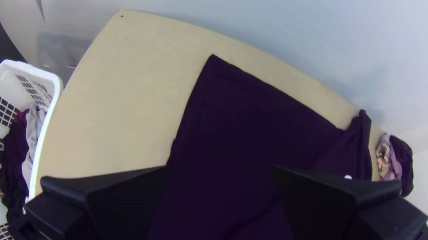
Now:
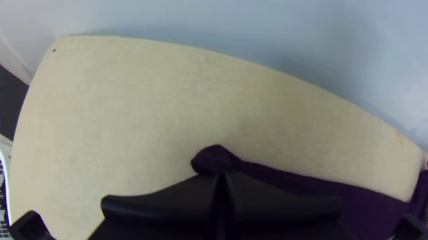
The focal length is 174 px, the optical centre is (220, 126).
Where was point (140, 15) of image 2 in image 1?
[188, 12]
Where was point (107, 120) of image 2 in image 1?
[173, 51]
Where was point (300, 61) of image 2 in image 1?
[256, 42]
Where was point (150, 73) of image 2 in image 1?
[193, 37]
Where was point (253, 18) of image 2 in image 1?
[237, 22]
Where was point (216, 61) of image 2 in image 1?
[220, 37]
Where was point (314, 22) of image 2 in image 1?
[261, 24]
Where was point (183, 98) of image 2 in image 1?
[208, 48]
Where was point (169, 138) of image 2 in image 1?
[202, 59]
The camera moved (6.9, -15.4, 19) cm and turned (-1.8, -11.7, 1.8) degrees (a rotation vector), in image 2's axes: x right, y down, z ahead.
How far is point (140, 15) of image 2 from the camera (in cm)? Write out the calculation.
Same point in image 1: (188, 12)
Lens distortion: too large to triangulate
Estimated depth ≈ 14.1 cm
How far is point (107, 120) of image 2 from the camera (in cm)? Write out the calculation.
Same point in image 1: (173, 51)
Lens distortion: too large to triangulate
Estimated depth ≈ 13.4 cm
